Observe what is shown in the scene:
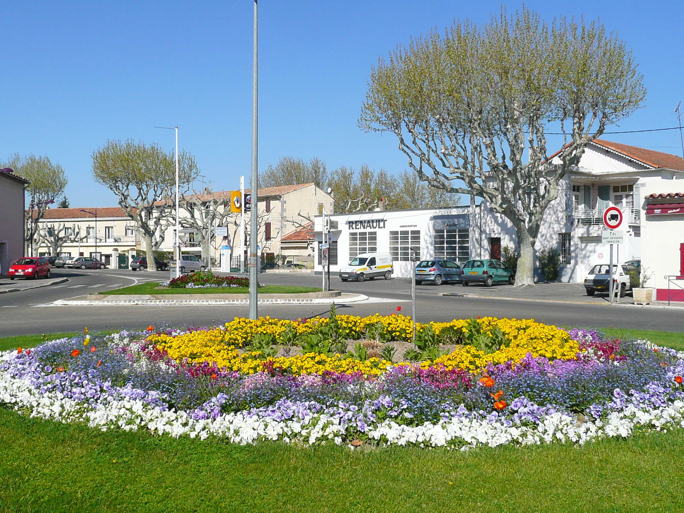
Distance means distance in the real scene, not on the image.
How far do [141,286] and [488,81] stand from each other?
19.3 metres

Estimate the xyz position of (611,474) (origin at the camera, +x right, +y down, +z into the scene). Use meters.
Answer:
(2.08, 1.68, 5.27)

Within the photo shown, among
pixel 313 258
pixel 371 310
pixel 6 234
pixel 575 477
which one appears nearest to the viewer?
pixel 575 477

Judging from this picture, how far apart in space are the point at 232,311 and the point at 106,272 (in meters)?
48.6

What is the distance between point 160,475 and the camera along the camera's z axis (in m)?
5.11

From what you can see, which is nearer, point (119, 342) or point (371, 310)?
point (119, 342)

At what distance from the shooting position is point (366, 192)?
79.1 m

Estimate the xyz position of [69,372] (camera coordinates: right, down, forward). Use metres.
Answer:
(-3.07, 1.31, 7.54)

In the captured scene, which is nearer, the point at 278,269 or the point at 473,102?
the point at 473,102

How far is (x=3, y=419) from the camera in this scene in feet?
21.4

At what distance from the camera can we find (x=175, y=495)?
15.5 ft

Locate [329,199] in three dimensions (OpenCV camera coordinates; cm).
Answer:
(-153, -669, 7890)

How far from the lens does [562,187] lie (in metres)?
43.1

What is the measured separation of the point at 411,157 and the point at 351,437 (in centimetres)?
3237

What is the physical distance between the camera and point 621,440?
6.14 meters

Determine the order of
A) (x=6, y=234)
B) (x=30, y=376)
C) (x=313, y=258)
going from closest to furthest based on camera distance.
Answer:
(x=30, y=376) < (x=6, y=234) < (x=313, y=258)

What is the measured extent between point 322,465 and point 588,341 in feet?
19.1

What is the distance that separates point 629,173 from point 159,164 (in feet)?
131

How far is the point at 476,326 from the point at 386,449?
4285 millimetres

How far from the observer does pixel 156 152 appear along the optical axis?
2440 inches

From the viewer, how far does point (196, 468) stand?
5284 millimetres

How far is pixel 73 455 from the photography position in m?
5.53

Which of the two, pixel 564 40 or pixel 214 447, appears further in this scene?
pixel 564 40
